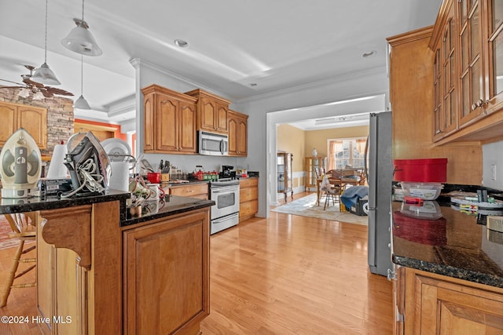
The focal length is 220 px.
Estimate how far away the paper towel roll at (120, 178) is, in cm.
116.1
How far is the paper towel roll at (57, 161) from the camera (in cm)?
128.7
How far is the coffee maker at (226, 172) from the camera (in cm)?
435.5
